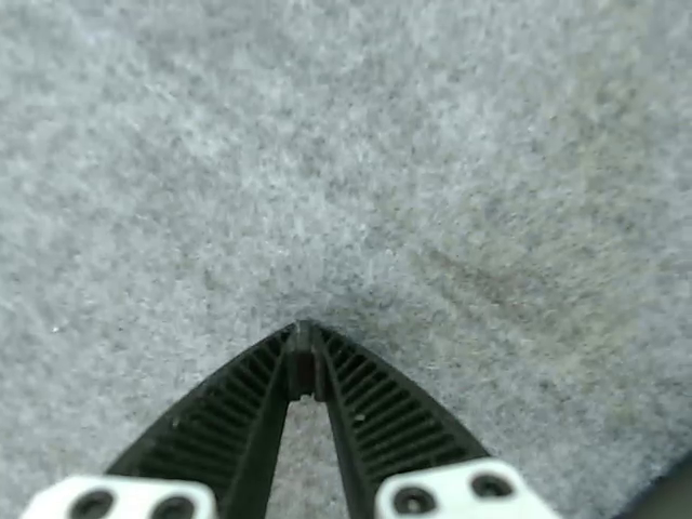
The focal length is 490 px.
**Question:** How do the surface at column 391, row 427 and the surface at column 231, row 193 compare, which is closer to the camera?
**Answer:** the surface at column 391, row 427

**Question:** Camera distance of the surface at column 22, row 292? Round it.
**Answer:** 12 cm

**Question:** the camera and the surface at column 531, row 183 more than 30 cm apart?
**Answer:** nope

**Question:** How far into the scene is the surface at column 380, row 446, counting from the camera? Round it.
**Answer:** 8 cm

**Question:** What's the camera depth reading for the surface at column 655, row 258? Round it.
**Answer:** 11 cm

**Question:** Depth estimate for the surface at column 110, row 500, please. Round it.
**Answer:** 7 cm

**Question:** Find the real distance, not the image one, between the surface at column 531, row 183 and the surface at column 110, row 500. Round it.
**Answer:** 10 cm

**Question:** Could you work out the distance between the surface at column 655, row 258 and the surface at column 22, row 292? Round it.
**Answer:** 15 cm

